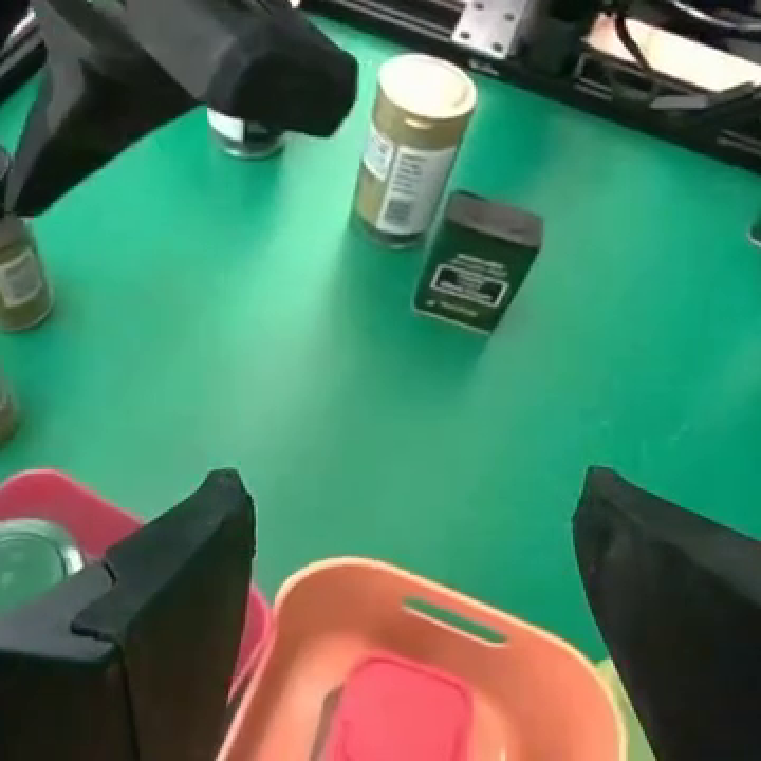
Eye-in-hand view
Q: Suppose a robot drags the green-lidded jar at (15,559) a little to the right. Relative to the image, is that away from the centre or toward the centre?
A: toward the centre
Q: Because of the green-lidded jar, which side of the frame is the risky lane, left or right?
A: left
